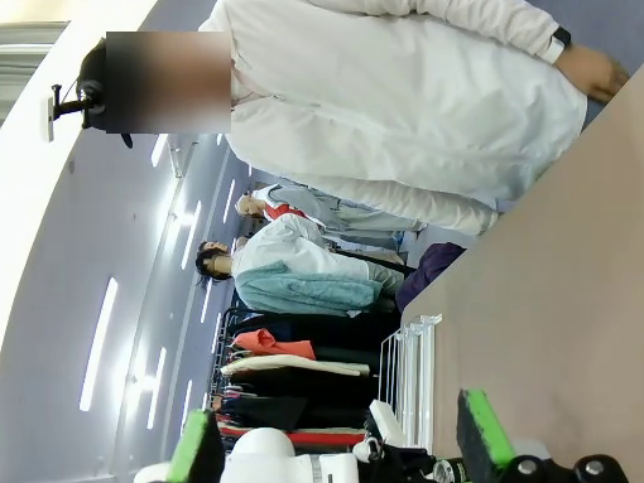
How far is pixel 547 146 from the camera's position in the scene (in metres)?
0.720

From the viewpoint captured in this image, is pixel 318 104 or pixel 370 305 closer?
pixel 318 104

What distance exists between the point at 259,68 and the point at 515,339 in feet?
1.975

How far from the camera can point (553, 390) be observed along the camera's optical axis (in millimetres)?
558

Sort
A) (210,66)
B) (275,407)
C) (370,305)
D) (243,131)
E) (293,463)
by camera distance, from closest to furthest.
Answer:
(293,463) → (210,66) → (243,131) → (275,407) → (370,305)

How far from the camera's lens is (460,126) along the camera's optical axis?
700 millimetres

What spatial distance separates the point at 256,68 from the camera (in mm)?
685

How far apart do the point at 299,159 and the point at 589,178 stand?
45.7 centimetres

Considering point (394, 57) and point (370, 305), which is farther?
point (370, 305)

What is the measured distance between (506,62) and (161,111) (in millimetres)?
550

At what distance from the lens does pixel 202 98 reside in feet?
2.167

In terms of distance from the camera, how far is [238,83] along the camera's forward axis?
70.9cm

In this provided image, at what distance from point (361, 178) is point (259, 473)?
1.674 feet

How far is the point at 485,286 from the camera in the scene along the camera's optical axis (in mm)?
836

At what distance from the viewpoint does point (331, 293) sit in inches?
86.19

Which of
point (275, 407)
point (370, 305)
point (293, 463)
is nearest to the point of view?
point (293, 463)

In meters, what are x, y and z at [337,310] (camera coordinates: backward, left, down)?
(-2.202, -0.075, 0.337)

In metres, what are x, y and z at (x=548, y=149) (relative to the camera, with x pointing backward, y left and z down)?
(-0.725, -0.396, -0.165)

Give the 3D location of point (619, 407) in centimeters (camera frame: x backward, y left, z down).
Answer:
(-42.2, -34.0, 19.2)

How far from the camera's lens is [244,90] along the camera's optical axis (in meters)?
0.717

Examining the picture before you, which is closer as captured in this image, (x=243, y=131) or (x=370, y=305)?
(x=243, y=131)

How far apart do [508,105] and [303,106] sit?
33.3 centimetres

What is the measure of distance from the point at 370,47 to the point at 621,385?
587 millimetres
